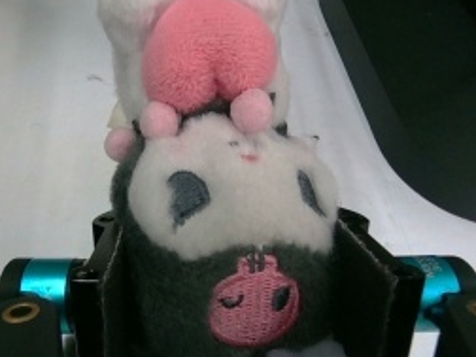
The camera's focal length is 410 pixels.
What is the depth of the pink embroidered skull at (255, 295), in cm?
6.8
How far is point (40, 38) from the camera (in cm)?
33.0
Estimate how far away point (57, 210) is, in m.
0.258
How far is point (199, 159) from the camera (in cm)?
7.0
